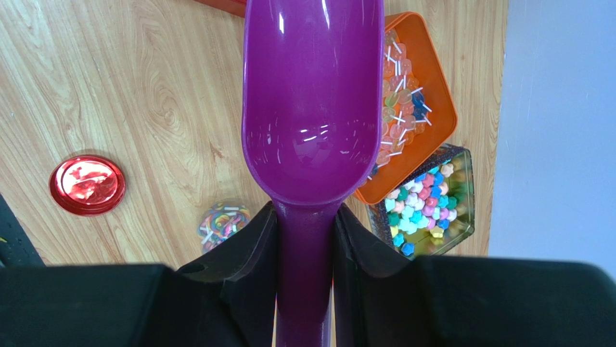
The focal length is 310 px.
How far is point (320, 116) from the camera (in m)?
0.116
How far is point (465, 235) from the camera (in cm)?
54.1
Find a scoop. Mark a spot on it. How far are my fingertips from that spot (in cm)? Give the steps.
Where the fingertips would meet: pixel (302, 208), depth ≈ 14.9 cm
Scoop: pixel (313, 39), depth ≈ 11.0 cm
Forward = object depth - fingertip depth = 11.0 - 14.9 = -3.9 cm
Right of the fingertips ≈ 0.4 cm
Down from the fingertips ≈ -6.4 cm
Total distance = sqrt(forward^2 + right^2 + down^2) = sqrt((-3.9)^2 + 0.4^2 + (-6.4)^2) = 7.5 cm
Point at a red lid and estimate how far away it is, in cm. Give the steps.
Location: (86, 180)
Edge pixels: (87, 155), (87, 215)
Size in the image = 215 - 155 = 60 px
Real size ≈ 6.3 cm
Distance from the camera = focal length * real size / size in the image = 310 * 6.3 / 60 = 32.5 cm
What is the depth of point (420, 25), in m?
0.371
